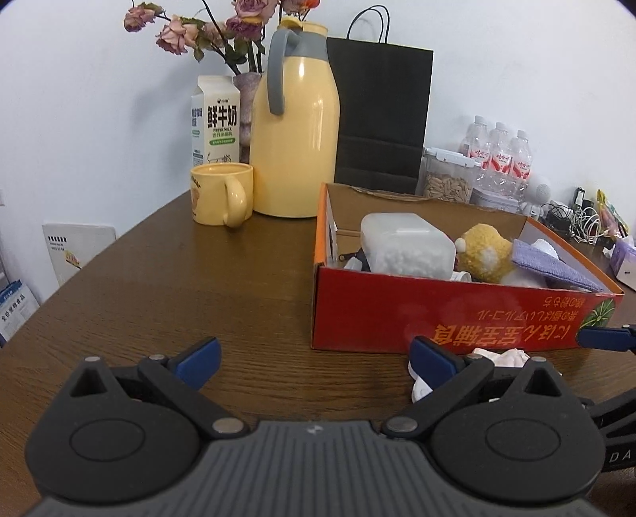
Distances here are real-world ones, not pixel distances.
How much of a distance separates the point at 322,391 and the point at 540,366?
0.14 m

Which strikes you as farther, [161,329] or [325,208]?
[325,208]

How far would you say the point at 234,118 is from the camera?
47.3cm

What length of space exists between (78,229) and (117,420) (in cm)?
104.6

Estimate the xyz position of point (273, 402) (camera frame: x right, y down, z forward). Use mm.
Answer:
(-26, 85, 170)

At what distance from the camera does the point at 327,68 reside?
0.38 m

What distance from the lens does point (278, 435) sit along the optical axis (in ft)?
0.18

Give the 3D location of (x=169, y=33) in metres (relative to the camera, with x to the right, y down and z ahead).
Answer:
(-0.234, -0.372, 0.320)

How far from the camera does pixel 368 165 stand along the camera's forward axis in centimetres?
54.1

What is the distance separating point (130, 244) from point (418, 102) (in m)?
0.53

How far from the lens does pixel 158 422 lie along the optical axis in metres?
0.05

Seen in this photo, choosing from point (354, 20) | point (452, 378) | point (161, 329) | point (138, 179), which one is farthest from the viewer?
point (138, 179)

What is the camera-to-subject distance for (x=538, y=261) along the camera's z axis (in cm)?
21.5

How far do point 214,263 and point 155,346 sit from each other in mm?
134

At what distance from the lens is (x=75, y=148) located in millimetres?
633

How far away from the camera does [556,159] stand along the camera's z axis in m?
0.57

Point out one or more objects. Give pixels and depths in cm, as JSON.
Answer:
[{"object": "mug", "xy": [223, 194], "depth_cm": 37.9}, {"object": "yellow flask", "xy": [296, 123], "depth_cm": 38.2}]

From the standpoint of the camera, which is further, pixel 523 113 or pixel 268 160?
pixel 523 113
